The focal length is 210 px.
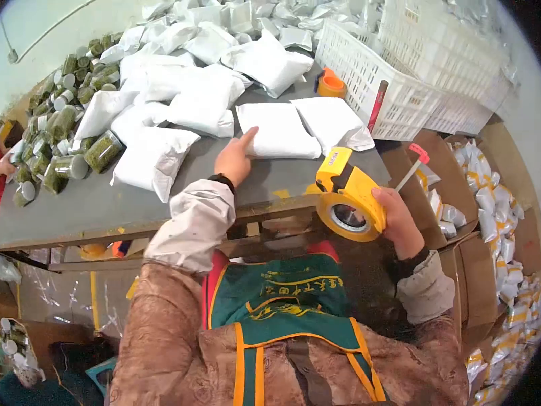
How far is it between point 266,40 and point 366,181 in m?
0.566

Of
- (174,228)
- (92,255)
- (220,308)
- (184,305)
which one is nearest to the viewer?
(184,305)

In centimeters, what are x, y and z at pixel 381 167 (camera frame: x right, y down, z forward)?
(34.8, -11.1, 57.4)

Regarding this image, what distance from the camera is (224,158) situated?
423 millimetres

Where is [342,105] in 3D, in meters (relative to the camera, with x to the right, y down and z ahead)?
(0.215, -0.283, 0.533)

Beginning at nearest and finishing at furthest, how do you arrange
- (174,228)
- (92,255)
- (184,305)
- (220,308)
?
(184,305) → (174,228) → (220,308) → (92,255)

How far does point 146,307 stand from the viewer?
19.2 centimetres

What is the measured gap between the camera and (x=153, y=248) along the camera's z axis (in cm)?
26.4

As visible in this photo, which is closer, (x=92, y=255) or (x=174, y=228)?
(x=174, y=228)

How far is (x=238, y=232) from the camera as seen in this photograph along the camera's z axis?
99.6 cm

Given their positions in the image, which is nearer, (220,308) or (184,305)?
(184,305)

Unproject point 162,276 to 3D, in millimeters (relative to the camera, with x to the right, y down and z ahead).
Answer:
(-142, 99, 237)

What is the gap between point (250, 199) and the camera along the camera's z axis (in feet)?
1.634

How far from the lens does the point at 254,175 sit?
52.6cm

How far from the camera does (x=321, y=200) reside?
1.294ft

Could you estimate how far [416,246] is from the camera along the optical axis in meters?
0.310

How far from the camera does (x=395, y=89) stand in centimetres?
47.6

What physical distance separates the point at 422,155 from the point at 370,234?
0.492m

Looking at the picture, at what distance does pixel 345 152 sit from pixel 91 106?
67.7 centimetres

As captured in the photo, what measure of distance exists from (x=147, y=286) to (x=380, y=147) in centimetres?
100.9

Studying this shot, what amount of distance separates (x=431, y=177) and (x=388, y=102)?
0.808 meters

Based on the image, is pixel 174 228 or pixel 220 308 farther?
pixel 220 308

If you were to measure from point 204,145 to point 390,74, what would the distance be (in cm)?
58.8
